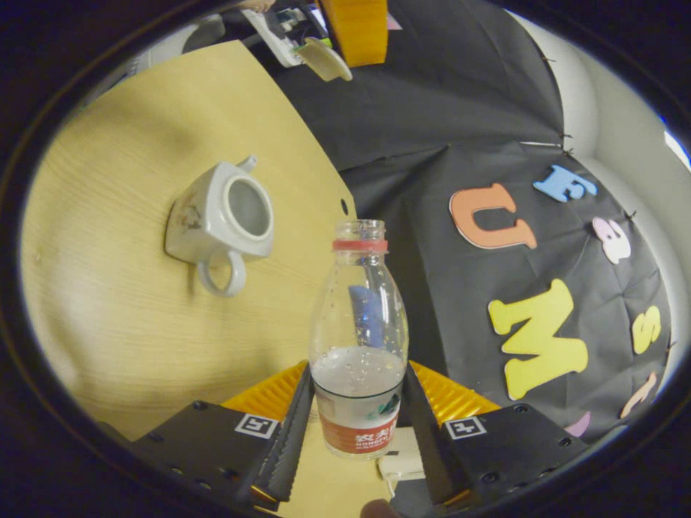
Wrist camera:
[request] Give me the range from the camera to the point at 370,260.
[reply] Around 0.119 meters.
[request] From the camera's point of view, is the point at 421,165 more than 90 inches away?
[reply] no
